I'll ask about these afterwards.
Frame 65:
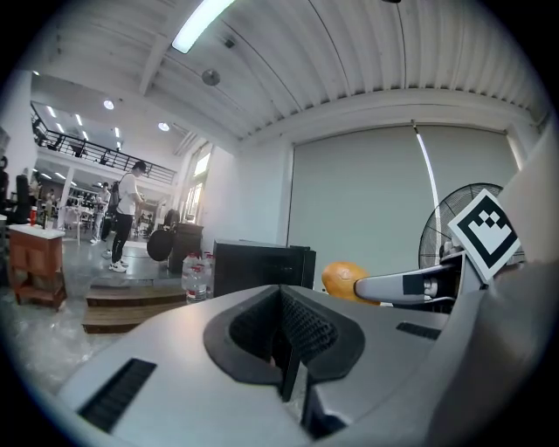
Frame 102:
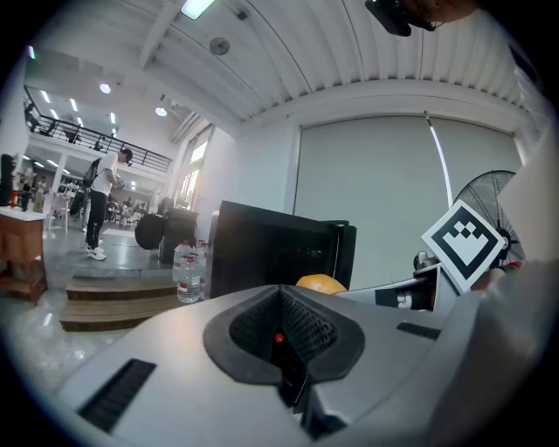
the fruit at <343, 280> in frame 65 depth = 0.5 ft
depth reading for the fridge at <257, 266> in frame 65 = 1.7 ft
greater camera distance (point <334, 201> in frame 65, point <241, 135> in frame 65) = point <241, 135> in frame 65
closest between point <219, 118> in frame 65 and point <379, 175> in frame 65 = point <379, 175> in frame 65
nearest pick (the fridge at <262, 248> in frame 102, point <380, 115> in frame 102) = the fridge at <262, 248> in frame 102
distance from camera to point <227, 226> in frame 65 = 7.8 ft
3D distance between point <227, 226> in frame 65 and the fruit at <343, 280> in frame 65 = 8.1 ft
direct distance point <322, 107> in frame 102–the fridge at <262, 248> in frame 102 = 7.0 ft
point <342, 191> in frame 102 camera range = 4.8 ft
